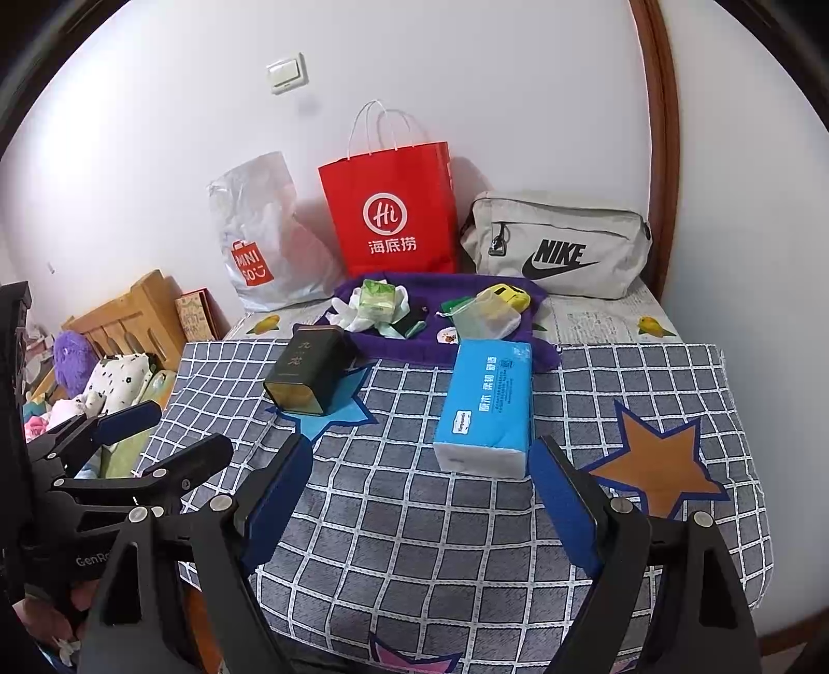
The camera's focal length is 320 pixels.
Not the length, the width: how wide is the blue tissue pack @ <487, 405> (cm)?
About 8.8 cm.
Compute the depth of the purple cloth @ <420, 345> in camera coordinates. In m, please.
About 0.430 m.
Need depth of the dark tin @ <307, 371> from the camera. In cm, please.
About 38.3 cm.
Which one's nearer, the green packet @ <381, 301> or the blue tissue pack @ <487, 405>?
The blue tissue pack.
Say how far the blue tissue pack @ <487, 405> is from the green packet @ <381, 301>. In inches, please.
About 10.2 in.
